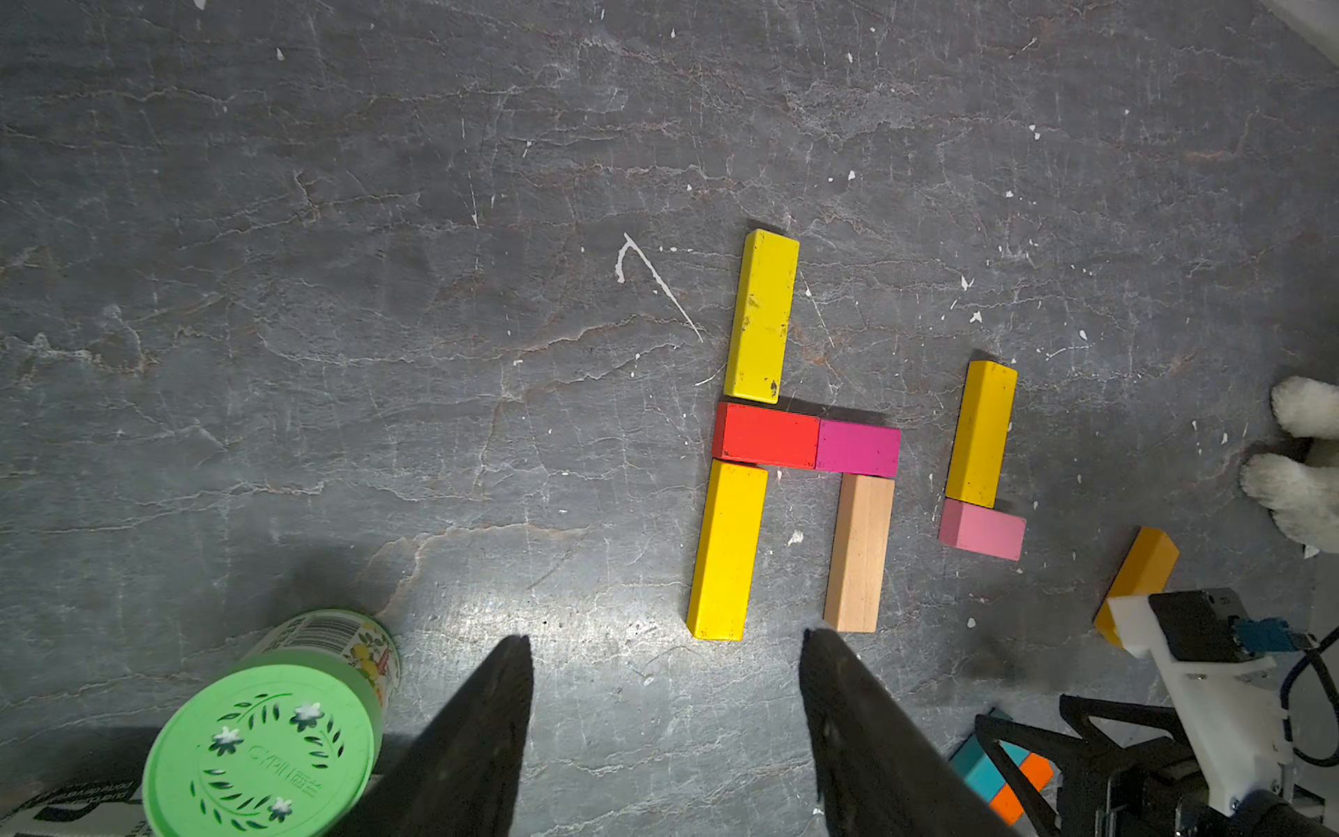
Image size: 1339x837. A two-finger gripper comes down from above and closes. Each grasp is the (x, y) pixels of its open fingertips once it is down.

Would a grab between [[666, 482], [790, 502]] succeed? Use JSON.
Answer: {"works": true}

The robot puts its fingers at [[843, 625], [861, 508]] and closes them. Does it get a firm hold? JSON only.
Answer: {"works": false, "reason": "finger_hits_object"}

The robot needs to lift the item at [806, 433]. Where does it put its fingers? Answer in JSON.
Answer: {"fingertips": [[684, 514], [768, 521]]}

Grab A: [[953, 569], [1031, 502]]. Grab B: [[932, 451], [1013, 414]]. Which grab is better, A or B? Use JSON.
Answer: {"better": "B", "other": "slips"}

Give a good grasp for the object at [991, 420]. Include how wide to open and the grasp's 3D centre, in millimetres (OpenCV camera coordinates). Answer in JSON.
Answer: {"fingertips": [[939, 469], [1017, 504]], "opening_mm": 76, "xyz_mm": [216, 55, 324]}

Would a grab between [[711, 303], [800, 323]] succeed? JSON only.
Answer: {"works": true}

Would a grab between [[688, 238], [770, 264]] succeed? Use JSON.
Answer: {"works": false, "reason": "finger_hits_object"}

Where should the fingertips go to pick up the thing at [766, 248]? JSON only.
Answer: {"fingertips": [[716, 309], [793, 329]]}

